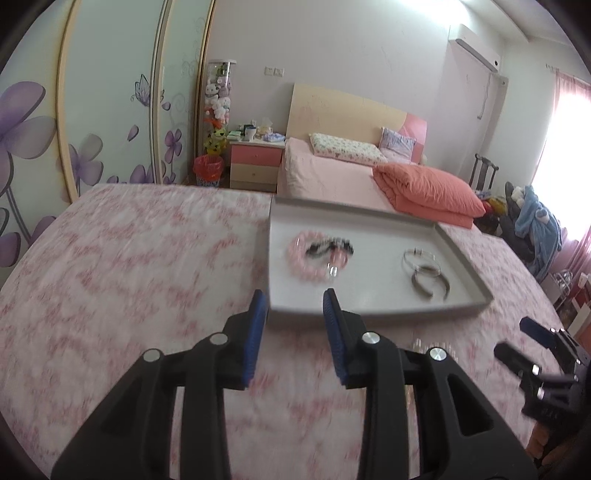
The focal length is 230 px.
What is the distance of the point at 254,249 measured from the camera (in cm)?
28.5

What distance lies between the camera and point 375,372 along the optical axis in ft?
0.198

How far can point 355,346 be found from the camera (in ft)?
0.247

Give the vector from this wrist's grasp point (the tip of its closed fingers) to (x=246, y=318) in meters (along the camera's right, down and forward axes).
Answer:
(-0.020, -0.001, -0.039)

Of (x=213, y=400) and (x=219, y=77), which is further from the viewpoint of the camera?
(x=219, y=77)

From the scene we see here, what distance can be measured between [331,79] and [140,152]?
173.6cm

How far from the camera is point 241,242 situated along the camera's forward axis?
29.3 cm

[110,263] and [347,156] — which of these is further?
[347,156]

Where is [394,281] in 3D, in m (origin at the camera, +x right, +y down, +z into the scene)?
(0.133, 0.054, 0.279)

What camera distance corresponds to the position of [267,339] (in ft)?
0.628

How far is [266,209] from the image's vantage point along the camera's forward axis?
368 mm

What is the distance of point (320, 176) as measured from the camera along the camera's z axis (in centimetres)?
136.2

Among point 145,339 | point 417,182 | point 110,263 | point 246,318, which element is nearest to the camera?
point 246,318

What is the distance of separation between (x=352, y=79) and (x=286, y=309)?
2.283 meters

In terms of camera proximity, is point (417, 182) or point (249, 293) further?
point (417, 182)

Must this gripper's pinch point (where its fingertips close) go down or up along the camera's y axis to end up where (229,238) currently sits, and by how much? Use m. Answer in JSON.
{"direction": "up", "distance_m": 0.038}

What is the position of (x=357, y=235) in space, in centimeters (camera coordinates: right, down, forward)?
(9.8, -0.9, 34.8)

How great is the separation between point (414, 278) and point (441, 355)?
0.801 feet

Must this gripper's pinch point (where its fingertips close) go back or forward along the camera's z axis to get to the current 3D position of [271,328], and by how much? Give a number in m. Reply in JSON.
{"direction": "forward", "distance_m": 0.068}

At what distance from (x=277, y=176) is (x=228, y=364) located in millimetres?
1953

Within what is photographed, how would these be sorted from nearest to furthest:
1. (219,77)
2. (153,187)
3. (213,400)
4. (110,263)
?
(213,400)
(110,263)
(153,187)
(219,77)

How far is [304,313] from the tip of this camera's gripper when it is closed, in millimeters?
58

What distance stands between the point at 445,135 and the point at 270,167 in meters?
2.126

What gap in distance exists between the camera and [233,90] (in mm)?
1713

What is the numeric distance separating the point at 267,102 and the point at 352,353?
2.211m

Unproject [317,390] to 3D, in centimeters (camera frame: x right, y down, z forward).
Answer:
(1.9, 12.4, 15.8)

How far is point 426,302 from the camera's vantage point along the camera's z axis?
0.255m
